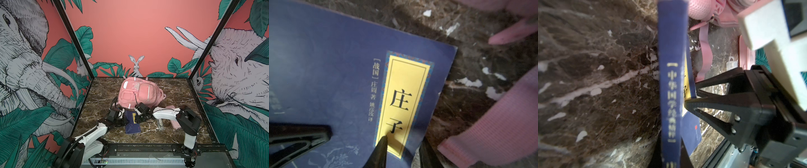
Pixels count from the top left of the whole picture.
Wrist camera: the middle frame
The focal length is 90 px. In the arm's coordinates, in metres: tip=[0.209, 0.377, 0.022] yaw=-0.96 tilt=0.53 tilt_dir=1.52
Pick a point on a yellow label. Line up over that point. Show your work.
Yellow label: at (404, 101)
Where the gripper would land: (401, 141)
Offset right in the picture ≈ 0.006 m
Offset up in the picture ≈ 0.040 m
Picture right, in the arm's axes = (cos(yaw), sin(yaw)) = (cos(-0.96), sin(-0.96)) = (0.574, -0.819)
Picture up, in the arm's axes = (-sin(yaw), cos(yaw)) = (0.819, 0.574)
Move = offset right · picture right + offset up · picture up = 0.006 · (0.574, -0.819) + 0.040 · (0.819, 0.574) = (0.036, 0.018) m
New position = tip + move = (0.209, 0.377) + (0.036, 0.018) = (0.245, 0.395) m
Distance to move = √(0.036² + 0.018²) = 0.040 m
Already lined up (within 0.02 m)? 0.040 ≥ 0.02, so no
